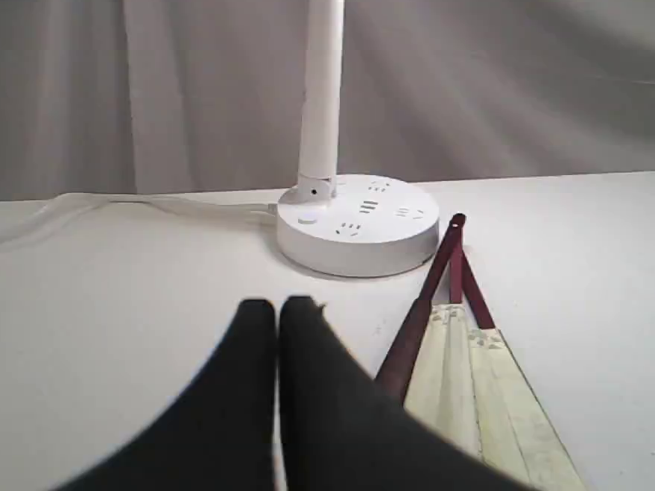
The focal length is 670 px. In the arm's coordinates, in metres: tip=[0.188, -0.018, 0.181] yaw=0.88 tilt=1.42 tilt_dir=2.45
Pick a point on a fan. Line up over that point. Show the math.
Fan: pixel (468, 371)
Spot straight below the gripper: below the image
Offset right in the image ≈ 0.129 m
Offset up in the image ≈ 0.231 m
Image right, in the arm's axes = (cos(yaw), sin(yaw)) = (cos(0.88), sin(0.88)) = (0.637, 0.771)
Image up, in the arm's axes = (-sin(yaw), cos(yaw)) = (-0.771, 0.637)
Move = offset right × image right + offset up × image up = 0.129 × (0.637, 0.771) + 0.231 × (-0.771, 0.637) = (-0.096, 0.247) m
New position = tip + move = (0.188, -0.018) + (-0.096, 0.247) = (0.092, 0.229) m
Length of the move = √((-0.096)² + 0.247²) = 0.265 m
Lined up before moving (within 0.02 m)? 0.265 ≥ 0.02, so no
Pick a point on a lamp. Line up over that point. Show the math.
Lamp: pixel (356, 226)
Spot straight below the gripper: below the image
Offset right in the image ≈ 0.076 m
Offset up in the image ≈ 0.382 m
Image right, in the arm's axes = (cos(yaw), sin(yaw)) = (cos(0.88), sin(0.88)) = (0.637, 0.771)
Image up, in the arm's axes = (-sin(yaw), cos(yaw)) = (-0.771, 0.637)
Move = offset right × image right + offset up × image up = 0.076 × (0.637, 0.771) + 0.382 × (-0.771, 0.637) = (-0.246, 0.302) m
New position = tip + move = (0.188, -0.018) + (-0.246, 0.302) = (-0.058, 0.284) m
Length of the move = √((-0.246)² + 0.302²) = 0.390 m
Lined up before moving (within 0.02 m)? 0.390 ≥ 0.02, so no
